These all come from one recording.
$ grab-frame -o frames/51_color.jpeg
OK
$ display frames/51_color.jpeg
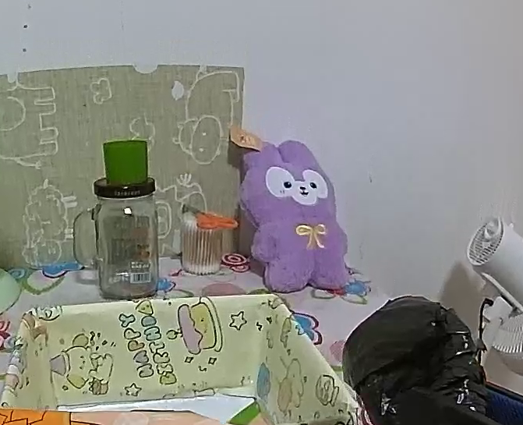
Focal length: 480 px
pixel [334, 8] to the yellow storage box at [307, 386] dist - 605 mm
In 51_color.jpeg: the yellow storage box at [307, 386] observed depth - 291 mm
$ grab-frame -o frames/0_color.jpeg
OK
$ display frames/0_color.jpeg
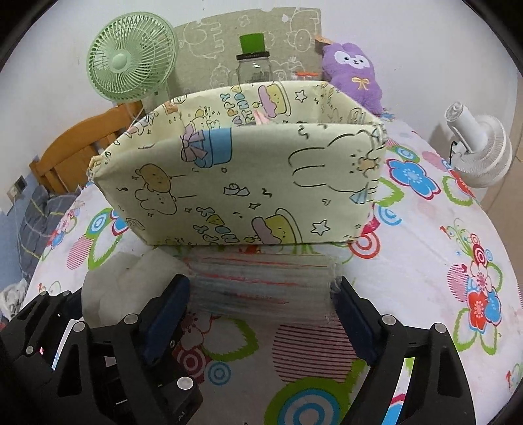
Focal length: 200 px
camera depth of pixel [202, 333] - 118 mm
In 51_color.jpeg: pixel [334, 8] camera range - 706 mm
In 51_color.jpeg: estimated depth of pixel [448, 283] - 928 mm
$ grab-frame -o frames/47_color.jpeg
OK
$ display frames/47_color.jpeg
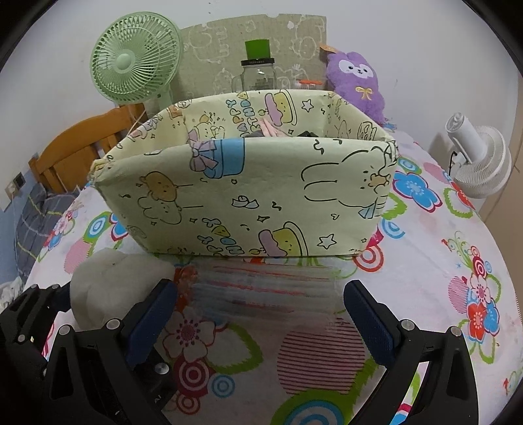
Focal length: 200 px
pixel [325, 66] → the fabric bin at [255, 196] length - 537 mm
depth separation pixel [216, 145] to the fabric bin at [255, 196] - 22 mm
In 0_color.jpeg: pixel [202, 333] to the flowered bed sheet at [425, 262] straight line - 185 mm
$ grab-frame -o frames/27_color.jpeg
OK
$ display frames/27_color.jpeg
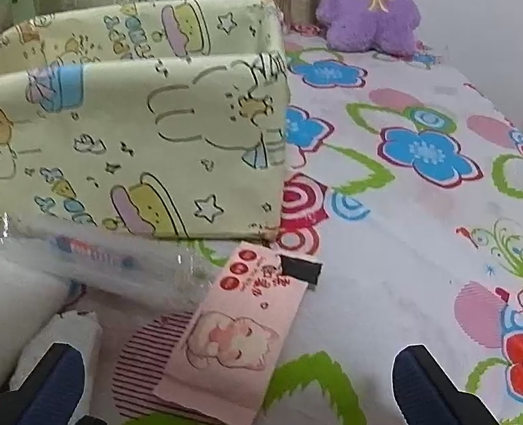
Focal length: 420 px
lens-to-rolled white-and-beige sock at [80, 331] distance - 150 mm
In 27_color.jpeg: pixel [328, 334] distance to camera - 172 mm
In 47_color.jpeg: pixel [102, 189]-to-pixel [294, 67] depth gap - 312 mm
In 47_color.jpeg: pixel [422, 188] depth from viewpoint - 203 mm
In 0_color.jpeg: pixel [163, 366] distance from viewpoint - 62 mm
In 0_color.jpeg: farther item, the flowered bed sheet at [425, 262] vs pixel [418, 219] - Pixel [418, 219]
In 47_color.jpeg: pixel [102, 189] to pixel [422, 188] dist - 340 mm
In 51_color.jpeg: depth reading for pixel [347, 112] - 757 mm
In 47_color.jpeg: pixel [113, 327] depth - 61 mm
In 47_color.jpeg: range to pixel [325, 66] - 400 mm
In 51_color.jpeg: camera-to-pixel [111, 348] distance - 333 mm
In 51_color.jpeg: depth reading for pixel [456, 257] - 917 mm
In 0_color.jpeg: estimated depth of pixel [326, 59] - 342 mm
